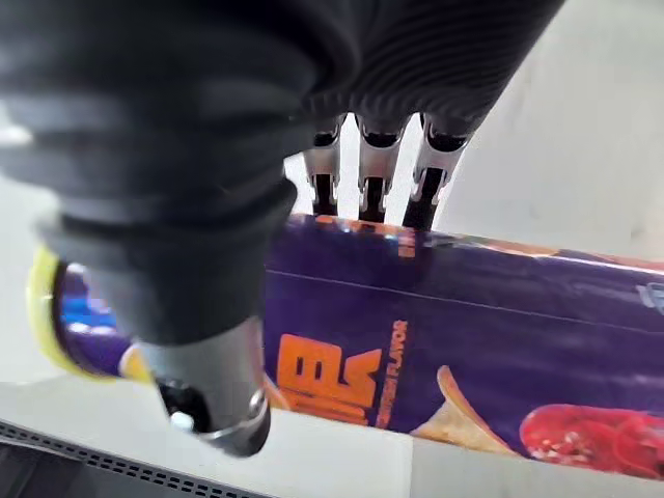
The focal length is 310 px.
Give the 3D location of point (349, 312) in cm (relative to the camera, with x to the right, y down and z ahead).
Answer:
(0.8, 1.5, 9.3)

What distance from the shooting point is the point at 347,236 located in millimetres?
103

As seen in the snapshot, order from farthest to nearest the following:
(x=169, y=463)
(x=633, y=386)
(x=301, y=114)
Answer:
(x=169, y=463), (x=633, y=386), (x=301, y=114)

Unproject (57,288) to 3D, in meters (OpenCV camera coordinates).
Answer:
(-0.083, 0.009, 0.097)

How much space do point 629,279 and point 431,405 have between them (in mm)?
71

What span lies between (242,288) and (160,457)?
73.3 cm

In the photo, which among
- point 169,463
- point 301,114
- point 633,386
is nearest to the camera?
point 301,114

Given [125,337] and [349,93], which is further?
[125,337]

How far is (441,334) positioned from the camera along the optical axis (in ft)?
0.296

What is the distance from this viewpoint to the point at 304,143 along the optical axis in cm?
6.0

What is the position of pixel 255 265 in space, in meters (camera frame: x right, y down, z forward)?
(-0.013, 0.001, 0.061)

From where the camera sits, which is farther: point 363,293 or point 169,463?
point 169,463

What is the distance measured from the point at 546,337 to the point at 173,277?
0.096 meters

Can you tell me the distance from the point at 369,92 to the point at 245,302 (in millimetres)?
52

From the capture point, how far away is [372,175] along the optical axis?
14.2 centimetres

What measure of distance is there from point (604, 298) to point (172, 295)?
11.3 centimetres

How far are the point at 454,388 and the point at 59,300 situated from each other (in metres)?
0.122

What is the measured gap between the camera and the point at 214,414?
0.235 ft

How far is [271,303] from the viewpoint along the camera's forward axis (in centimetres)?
9.6

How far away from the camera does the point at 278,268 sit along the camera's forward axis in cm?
9.7

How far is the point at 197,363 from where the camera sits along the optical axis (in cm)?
6.4

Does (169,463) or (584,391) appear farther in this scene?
(169,463)

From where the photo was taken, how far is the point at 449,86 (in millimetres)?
67
